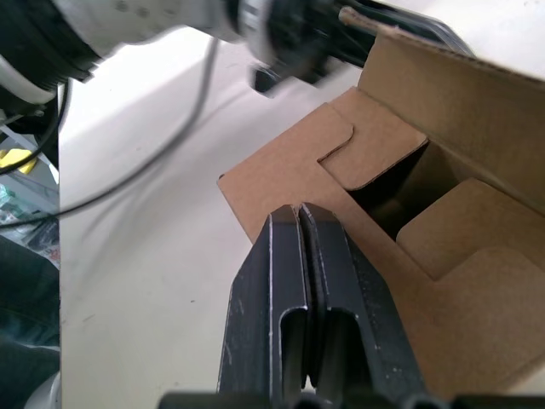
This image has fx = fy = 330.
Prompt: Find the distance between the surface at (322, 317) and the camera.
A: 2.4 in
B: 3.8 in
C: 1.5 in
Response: A

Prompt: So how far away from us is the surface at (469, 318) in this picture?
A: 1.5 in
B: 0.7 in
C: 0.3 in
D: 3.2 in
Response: D

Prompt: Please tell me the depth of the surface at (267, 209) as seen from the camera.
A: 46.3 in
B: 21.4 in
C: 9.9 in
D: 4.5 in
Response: D

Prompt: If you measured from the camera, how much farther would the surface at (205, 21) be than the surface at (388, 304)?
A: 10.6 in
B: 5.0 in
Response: B

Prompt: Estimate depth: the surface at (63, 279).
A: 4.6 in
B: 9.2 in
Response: B

